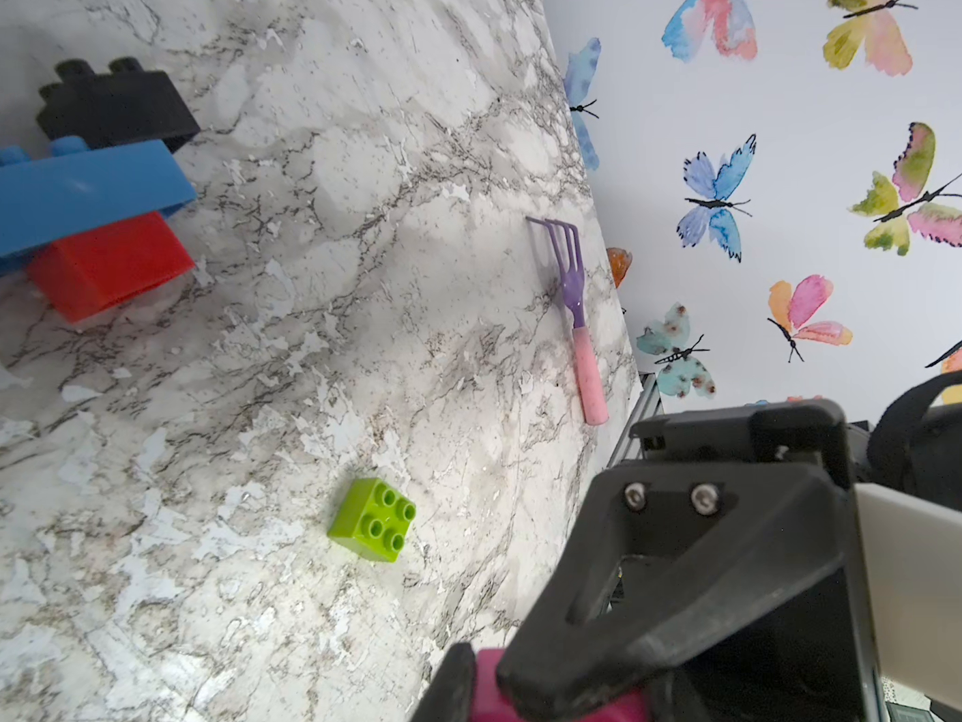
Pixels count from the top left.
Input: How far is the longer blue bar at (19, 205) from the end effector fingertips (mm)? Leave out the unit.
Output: 184
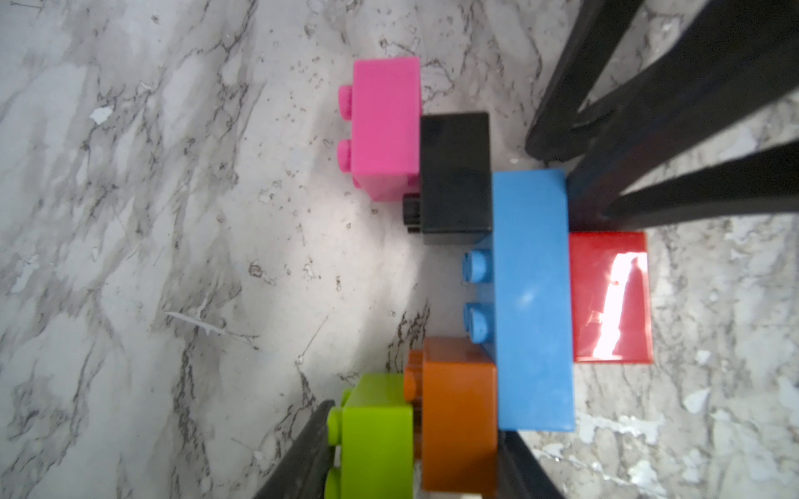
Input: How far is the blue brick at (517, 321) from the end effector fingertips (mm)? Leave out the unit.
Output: 50
